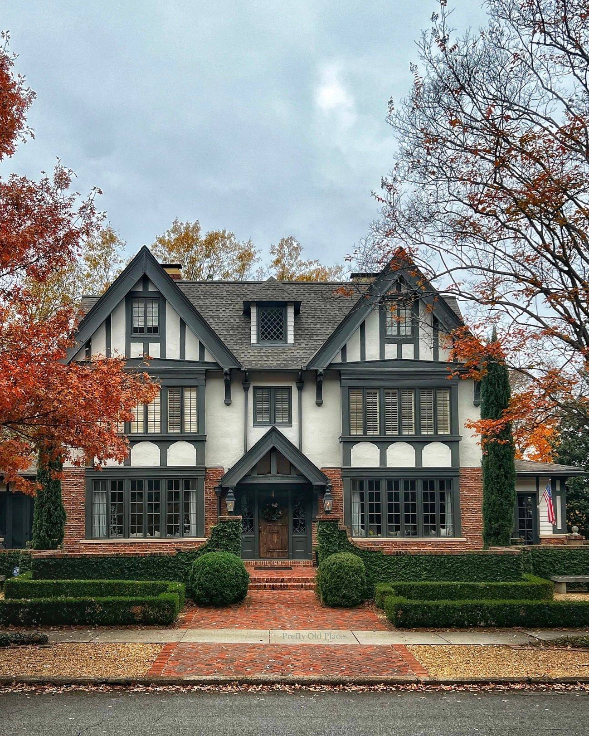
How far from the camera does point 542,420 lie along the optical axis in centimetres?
1595

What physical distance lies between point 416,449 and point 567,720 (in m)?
14.6

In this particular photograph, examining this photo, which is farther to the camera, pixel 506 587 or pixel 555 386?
pixel 506 587

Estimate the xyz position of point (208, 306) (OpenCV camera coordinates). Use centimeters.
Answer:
(-340, -241, 2651)

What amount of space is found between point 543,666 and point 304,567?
11103mm

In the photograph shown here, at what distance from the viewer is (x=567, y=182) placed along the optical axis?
41.4 ft

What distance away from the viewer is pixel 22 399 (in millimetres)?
10948

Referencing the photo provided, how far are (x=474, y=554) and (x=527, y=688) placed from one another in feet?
30.8

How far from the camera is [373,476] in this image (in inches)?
924

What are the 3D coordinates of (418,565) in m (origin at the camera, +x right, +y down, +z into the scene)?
(3.73, 5.97, 20.07)

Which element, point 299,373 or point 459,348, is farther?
point 299,373

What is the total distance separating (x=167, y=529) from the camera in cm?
2289

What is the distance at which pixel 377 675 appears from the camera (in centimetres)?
1118

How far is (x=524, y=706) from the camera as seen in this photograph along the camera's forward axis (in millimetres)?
9942

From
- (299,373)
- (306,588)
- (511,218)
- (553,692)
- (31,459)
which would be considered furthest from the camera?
(299,373)

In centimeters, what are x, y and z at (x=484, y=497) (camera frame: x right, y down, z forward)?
(633, 434, 2245)

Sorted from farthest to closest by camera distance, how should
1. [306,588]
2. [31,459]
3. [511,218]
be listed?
[306,588] → [31,459] → [511,218]

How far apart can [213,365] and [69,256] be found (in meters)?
10.5

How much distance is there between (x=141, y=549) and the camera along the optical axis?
856 inches

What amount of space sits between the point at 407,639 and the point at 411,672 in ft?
8.89

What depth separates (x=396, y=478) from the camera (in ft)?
77.1

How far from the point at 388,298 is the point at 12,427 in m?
8.28

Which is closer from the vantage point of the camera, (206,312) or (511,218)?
(511,218)
